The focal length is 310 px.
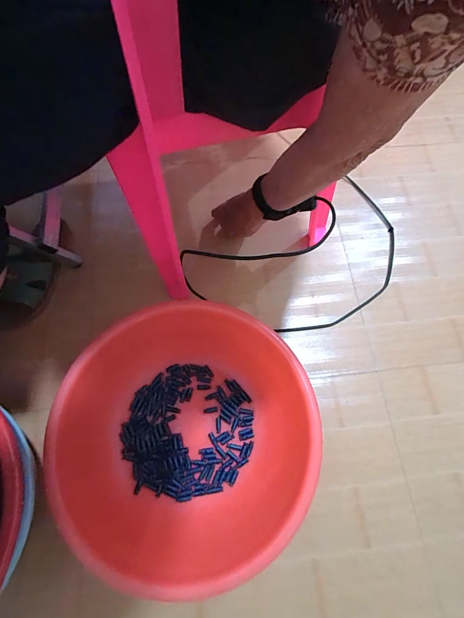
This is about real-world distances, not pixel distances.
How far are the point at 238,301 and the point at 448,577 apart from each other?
20.08 inches

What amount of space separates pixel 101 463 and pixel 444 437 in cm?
53.8

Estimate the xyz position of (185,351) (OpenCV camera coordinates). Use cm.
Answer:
(-7.8, 7.1, 51.8)

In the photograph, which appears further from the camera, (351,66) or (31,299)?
(31,299)

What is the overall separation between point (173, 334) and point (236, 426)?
0.181 meters

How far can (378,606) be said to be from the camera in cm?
42.2

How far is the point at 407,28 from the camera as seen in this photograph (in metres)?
0.172

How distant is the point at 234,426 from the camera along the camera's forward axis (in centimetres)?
50.3

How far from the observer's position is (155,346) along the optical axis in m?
0.500

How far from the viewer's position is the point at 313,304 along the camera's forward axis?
1.915 feet

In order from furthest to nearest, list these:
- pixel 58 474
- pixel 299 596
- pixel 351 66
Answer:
pixel 299 596, pixel 58 474, pixel 351 66

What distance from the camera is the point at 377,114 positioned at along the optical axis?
24.4 cm

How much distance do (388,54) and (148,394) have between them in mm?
503

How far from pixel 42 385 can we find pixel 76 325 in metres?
0.116

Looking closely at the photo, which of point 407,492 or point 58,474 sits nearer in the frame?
point 58,474

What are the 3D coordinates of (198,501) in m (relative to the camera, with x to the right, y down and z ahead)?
(-0.050, 0.287, 0.463)

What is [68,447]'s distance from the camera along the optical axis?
1.359ft

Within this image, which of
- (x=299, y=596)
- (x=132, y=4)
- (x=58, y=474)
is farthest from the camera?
(x=299, y=596)

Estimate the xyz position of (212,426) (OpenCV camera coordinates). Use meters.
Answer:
(-0.031, 0.191, 0.502)

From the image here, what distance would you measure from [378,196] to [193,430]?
0.608 meters

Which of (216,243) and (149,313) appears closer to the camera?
(149,313)

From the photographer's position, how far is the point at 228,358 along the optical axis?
0.515 meters

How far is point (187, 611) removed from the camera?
0.425 m
